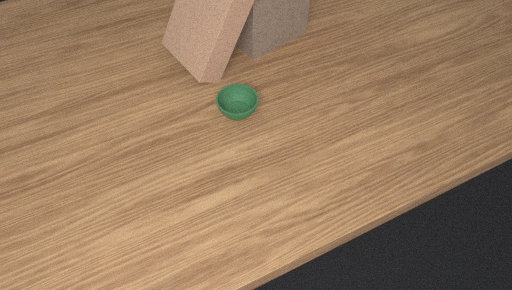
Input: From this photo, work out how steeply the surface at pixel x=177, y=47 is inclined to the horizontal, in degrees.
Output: 60°
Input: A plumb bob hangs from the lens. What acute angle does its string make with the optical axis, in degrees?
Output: 38°
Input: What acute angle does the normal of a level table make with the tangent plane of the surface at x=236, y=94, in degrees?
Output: 27°
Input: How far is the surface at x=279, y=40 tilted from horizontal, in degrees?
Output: 90°
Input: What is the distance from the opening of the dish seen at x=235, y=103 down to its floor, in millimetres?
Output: 21 mm
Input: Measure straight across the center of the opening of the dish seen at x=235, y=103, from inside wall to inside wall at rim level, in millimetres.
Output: 51 mm
